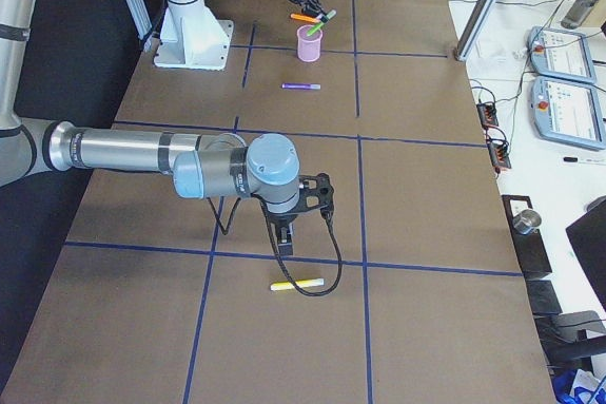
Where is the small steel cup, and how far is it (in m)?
(528, 220), 1.095 m
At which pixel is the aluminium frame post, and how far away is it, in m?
(485, 5), 1.244 m
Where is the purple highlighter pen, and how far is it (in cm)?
(286, 85), 135.7 cm
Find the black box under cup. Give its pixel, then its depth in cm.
(532, 253), 106.2 cm
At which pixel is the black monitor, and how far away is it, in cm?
(598, 236), 90.4 cm
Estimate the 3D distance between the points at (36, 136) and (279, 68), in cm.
87.3
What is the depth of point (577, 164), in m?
1.305
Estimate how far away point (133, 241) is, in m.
1.041
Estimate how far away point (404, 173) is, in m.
1.163
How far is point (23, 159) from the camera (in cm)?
66.6
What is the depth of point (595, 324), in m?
1.008
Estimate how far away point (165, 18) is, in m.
1.402
